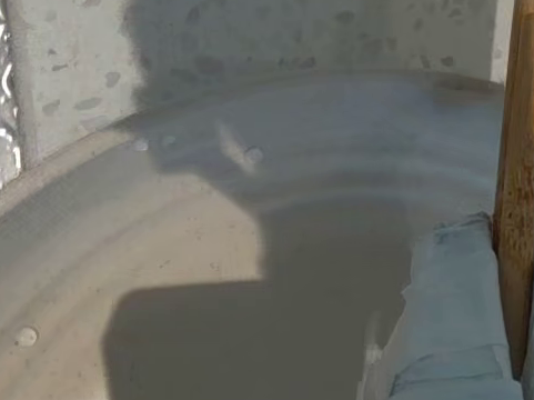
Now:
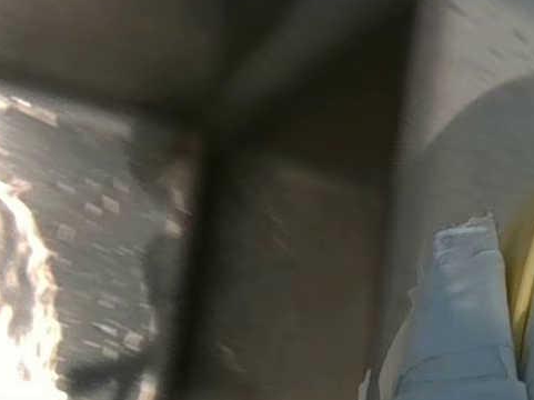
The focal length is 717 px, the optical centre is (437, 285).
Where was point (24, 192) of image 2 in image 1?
out of view
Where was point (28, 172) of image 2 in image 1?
out of view
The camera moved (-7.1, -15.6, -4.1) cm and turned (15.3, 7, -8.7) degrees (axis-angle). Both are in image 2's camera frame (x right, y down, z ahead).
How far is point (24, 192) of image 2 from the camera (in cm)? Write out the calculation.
Match in image 1: out of view, so can't triangulate
Estimated depth ≈ 35.4 cm
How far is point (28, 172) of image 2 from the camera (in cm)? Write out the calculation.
Match in image 1: out of view, so can't triangulate
Estimated depth ≈ 35.5 cm
